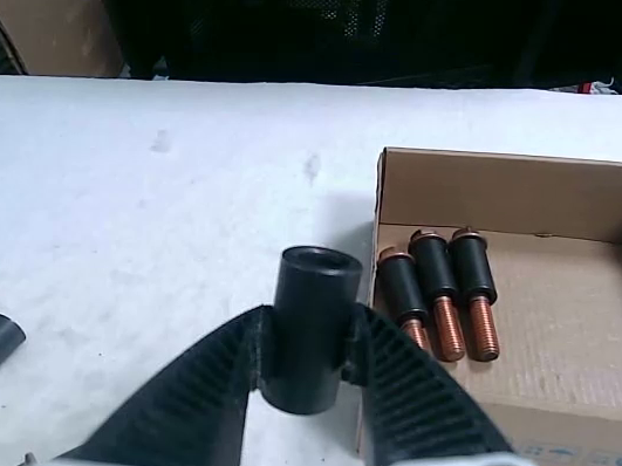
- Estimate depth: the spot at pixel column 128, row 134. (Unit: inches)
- ~15.2 inches
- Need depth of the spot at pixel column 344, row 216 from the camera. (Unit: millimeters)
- ~312 millimeters
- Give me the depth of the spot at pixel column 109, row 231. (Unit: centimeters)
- ~30.6 centimeters
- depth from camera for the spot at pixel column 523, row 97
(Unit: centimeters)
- ~41.5 centimeters
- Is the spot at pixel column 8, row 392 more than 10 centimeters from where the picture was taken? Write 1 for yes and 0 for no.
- 1
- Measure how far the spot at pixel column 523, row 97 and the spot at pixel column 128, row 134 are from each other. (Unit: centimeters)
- ~30.2 centimeters
